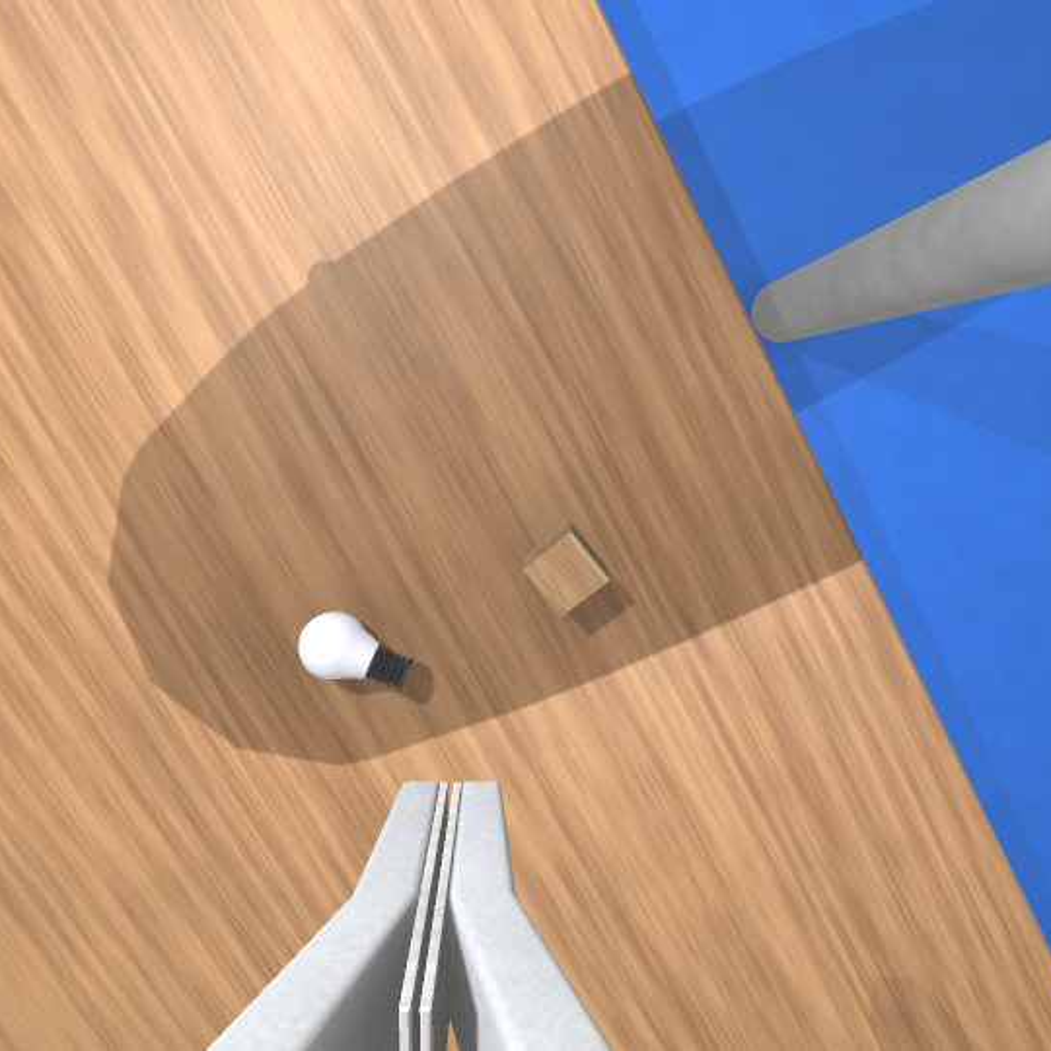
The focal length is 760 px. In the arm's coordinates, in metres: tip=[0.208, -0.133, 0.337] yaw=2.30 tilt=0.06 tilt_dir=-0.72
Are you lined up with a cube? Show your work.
Cube: at (565, 569)
Where the gripper would land: (526, 520)
Error right in the picture ≈ 0.018 m
Error up in the picture ≈ -0.017 m
Picture right, in the arm's axes = (cos(yaw), sin(yaw)) = (cos(2.30), sin(2.30)) = (-0.666, 0.746)
Picture up, in the arm's axes = (-sin(yaw), cos(yaw)) = (-0.746, -0.666)
Move = error right × picture right + error up × picture up = 0.018 × (-0.666, 0.746) + (-0.017) × (-0.746, -0.666) = (0.001, 0.025) m
Goal = tip + move = (0.208, -0.133) + (0.001, 0.025) = (0.209, -0.108) m
Distance to move = √(0.001² + 0.025²) = 0.025 m
Lined up (within 0.02 m)? 0.025 ≥ 0.02, so no
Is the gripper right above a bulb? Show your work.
Bulb: at (349, 652)
Where the gripper would land: (526, 520)
Error right in the picture ≈ -0.077 m
Error up in the picture ≈ -0.056 m
Picture right, in the arm's axes = (cos(yaw), sin(yaw)) = (cos(2.30), sin(2.30)) = (-0.666, 0.746)
Picture up, in the arm's axes = (-sin(yaw), cos(yaw)) = (-0.746, -0.666)
Move = error right × picture right + error up × picture up = -0.077 × (-0.666, 0.746) + (-0.056) × (-0.746, -0.666) = (0.093, -0.020) m
Goal = tip + move = (0.208, -0.133) + (0.093, -0.020) = (0.301, -0.153) m
Distance to move = √(0.093² + (-0.020)²) = 0.095 m
Lined up (within 0.02 m)? 0.095 ≥ 0.02, so no
